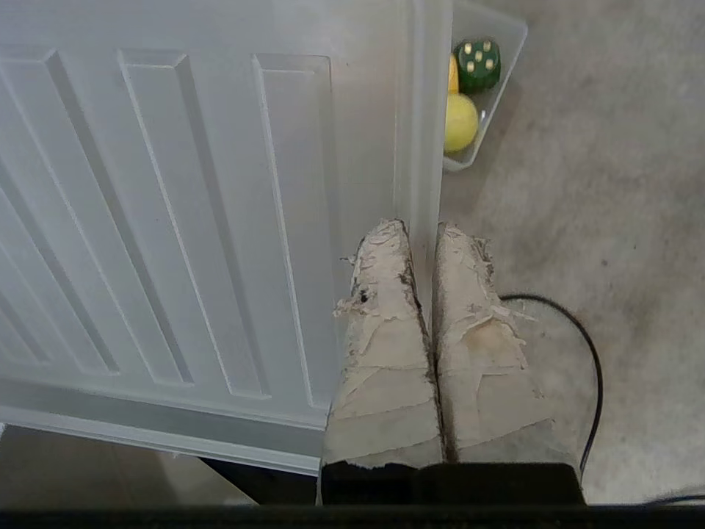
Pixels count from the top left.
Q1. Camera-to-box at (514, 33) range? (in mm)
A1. about 510mm

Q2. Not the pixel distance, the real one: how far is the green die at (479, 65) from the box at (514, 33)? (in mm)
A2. about 48mm

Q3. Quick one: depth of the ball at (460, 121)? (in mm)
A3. about 525mm

